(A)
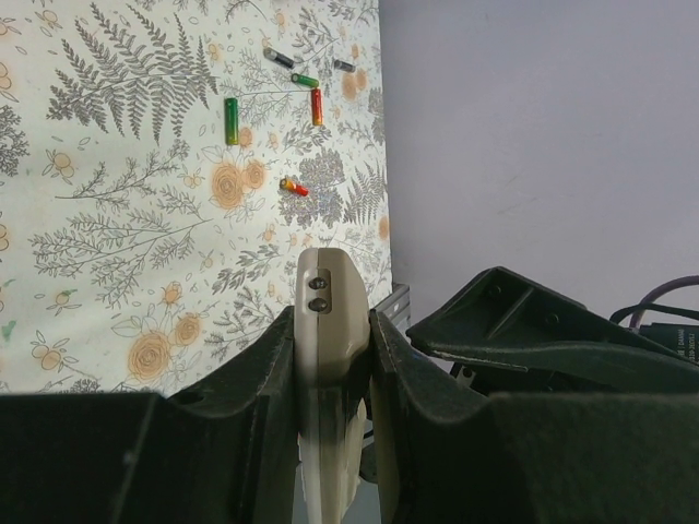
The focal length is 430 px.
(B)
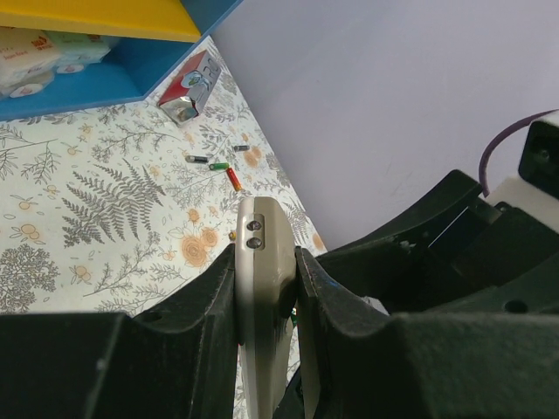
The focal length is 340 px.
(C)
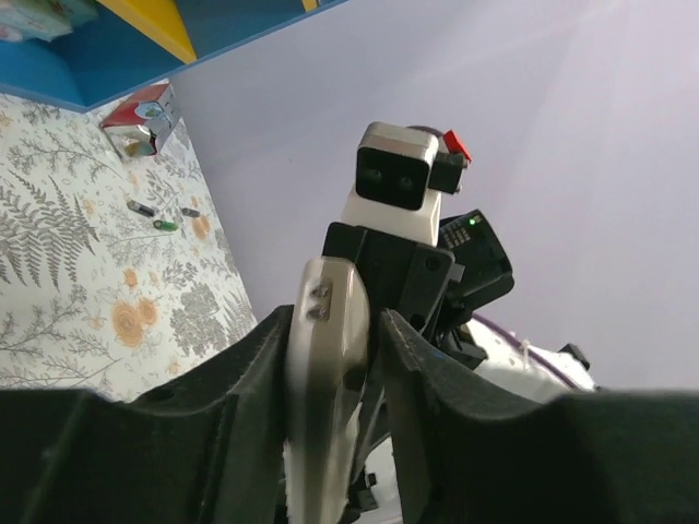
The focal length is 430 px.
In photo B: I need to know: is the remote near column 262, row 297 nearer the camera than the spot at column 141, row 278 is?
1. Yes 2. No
1

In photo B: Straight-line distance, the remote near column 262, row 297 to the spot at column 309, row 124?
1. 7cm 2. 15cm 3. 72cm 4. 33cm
3

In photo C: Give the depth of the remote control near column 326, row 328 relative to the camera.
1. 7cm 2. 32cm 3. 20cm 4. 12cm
4

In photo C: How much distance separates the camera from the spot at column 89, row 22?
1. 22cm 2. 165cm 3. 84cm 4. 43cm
4

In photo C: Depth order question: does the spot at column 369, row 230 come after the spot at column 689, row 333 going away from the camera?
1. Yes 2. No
2

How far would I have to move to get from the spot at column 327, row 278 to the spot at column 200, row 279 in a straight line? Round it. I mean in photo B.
4cm

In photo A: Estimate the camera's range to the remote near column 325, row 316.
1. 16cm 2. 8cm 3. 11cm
3

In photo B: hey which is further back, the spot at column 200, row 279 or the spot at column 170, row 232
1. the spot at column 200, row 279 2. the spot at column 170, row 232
2

